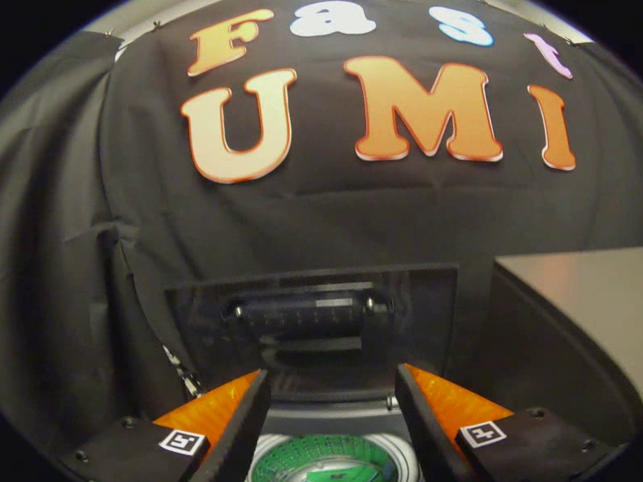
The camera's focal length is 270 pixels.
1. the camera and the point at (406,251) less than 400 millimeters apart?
No
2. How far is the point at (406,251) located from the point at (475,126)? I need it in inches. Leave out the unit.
15.0
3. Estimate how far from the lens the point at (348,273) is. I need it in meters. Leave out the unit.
0.274
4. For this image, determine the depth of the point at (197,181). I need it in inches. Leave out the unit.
24.5
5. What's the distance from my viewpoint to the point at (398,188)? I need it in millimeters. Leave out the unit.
548
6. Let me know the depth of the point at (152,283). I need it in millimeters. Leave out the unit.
661
